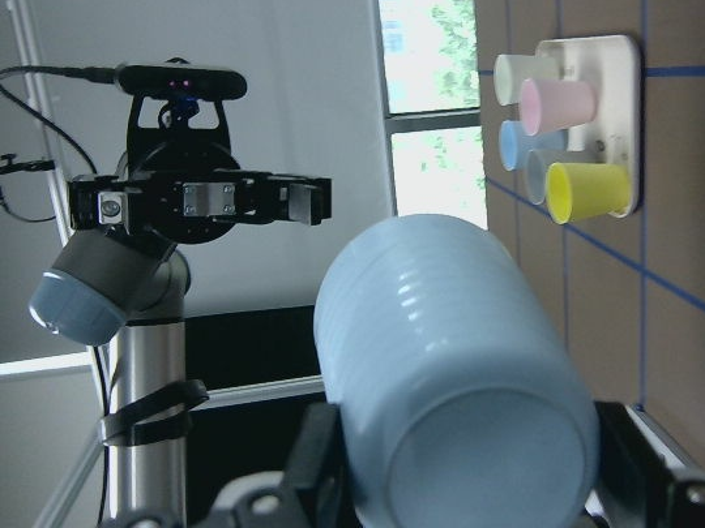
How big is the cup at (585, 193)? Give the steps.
Physical size: about 10.1 cm
Edge pixels: (547, 193), (629, 193)
Size in pixels = 629 - 547 = 82 px
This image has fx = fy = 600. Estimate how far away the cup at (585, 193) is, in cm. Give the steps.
Distance from the camera = focal length * physical size / size in pixels = 600 * 10.1 / 82 = 73.9 cm
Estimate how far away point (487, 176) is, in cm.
140.5
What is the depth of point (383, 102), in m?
2.411
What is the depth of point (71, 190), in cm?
32.7
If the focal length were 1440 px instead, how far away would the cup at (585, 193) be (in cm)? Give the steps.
Distance from the camera = focal length * physical size / size in pixels = 1440 * 10.1 / 82 = 177.4 cm
